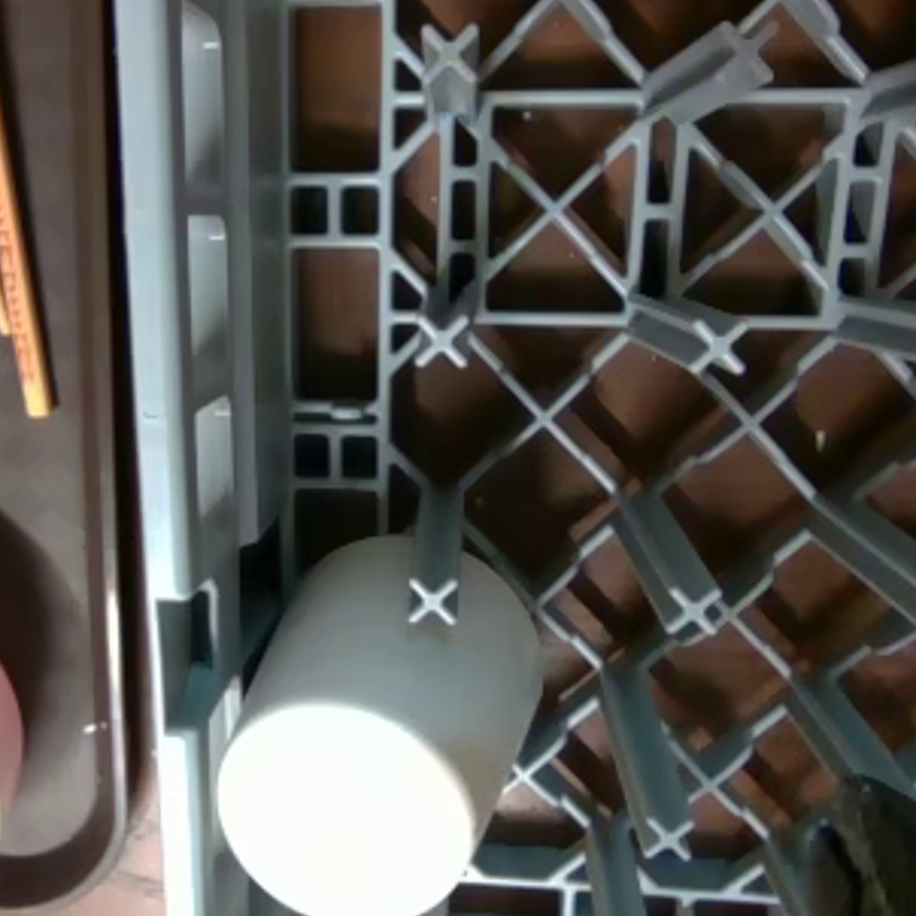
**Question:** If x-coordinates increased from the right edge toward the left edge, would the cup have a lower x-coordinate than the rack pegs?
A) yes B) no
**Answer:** B

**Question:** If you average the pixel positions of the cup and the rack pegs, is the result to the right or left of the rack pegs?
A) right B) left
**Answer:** B

